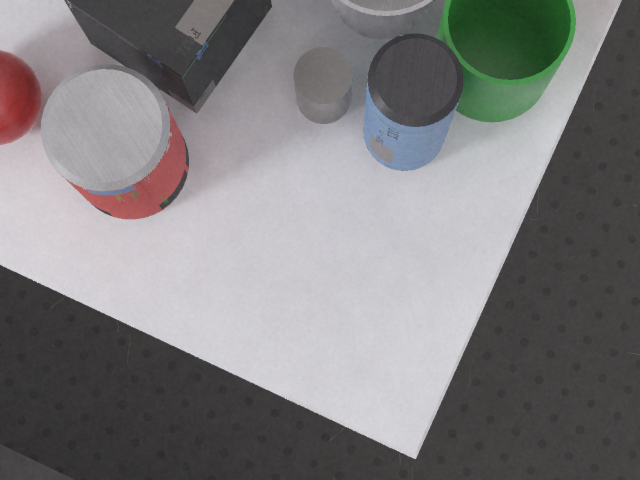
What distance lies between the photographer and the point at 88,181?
0.767 meters

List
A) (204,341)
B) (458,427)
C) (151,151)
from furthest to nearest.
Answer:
(458,427)
(204,341)
(151,151)

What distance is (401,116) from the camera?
746 millimetres

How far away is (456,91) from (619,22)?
948 mm

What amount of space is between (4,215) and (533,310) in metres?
0.846

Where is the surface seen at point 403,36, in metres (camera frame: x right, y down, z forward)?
(0.046, -0.113, 0.755)

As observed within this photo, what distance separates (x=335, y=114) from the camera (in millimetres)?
864

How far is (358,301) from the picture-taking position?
866 millimetres

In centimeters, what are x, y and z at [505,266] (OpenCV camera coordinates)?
(21.7, 3.1, 159.3)

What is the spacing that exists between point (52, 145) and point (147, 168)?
55 millimetres

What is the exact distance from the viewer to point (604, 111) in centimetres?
161.9

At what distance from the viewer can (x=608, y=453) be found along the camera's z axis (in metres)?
1.561

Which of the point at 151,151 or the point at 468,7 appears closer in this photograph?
the point at 151,151

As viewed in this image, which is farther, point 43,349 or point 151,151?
point 43,349

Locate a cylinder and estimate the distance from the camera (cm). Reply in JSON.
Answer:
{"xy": [323, 85], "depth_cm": 83.2}

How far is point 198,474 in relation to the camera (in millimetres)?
1562

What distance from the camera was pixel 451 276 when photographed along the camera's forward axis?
2.846ft

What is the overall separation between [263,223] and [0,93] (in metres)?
0.182
